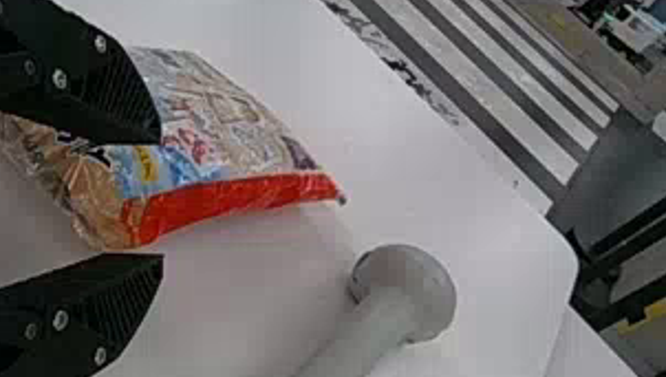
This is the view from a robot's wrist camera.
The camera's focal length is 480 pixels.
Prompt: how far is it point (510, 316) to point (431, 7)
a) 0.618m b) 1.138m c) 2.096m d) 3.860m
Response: d

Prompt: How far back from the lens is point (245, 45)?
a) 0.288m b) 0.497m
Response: b

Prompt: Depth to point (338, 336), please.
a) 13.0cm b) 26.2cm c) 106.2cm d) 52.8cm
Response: b

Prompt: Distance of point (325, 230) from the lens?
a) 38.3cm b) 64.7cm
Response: a

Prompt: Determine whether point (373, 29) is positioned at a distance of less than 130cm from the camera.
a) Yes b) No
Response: b

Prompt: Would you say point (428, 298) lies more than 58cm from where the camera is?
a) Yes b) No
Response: b

